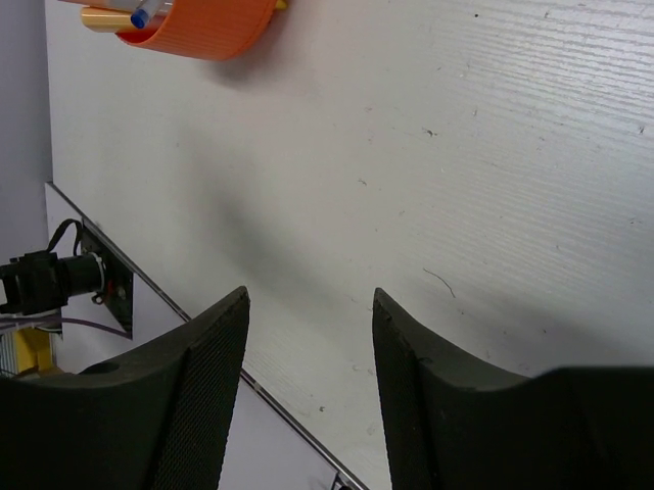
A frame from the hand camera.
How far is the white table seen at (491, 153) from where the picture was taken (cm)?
23.5 centimetres
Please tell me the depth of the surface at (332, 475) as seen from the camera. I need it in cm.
37.1 centimetres
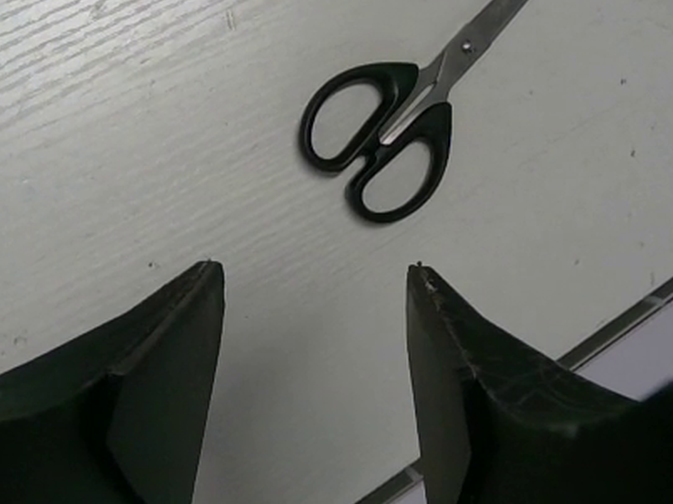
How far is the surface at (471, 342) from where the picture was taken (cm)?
9.7 centimetres
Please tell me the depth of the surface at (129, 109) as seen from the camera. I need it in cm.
24.2 centimetres
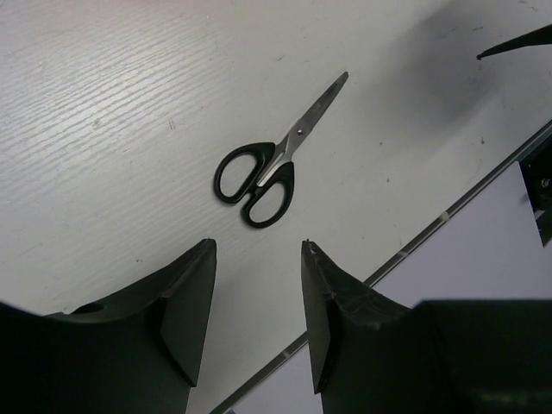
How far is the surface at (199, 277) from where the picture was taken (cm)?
12.1 centimetres
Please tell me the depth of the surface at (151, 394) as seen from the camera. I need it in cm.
7.7 centimetres
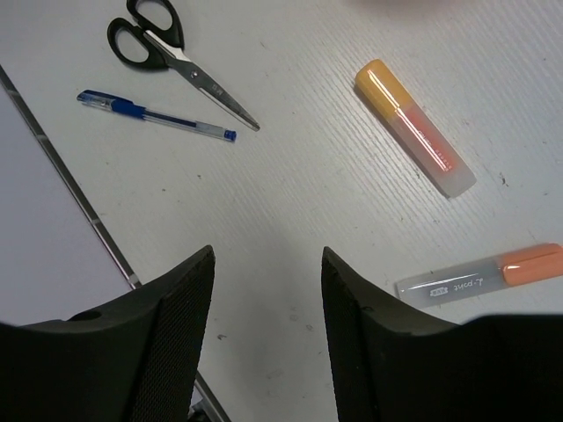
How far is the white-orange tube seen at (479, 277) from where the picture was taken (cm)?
24.9 centimetres
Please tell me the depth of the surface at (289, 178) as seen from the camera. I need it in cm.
28.1 centimetres
